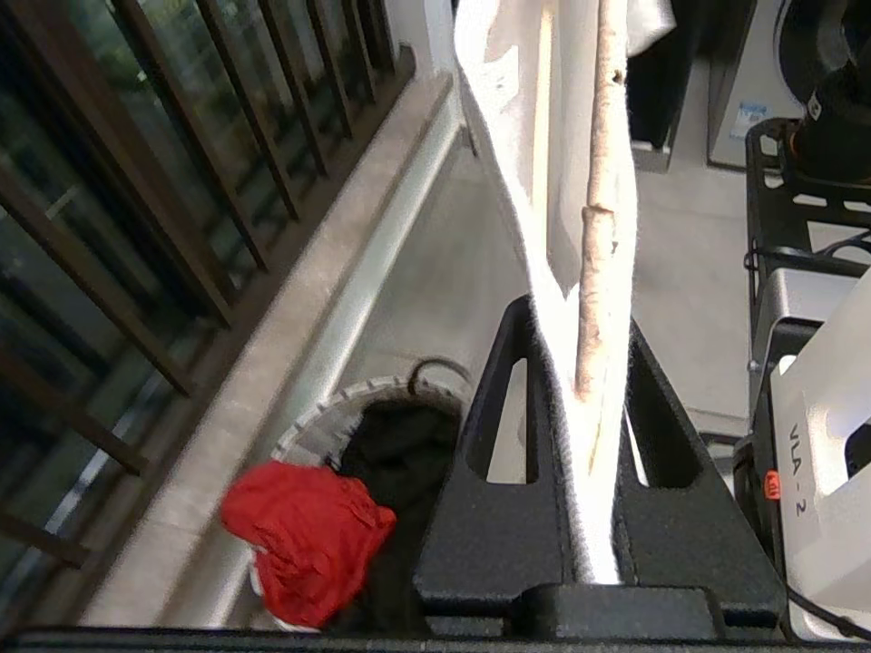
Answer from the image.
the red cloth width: 197 millimeters
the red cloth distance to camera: 702 millimeters
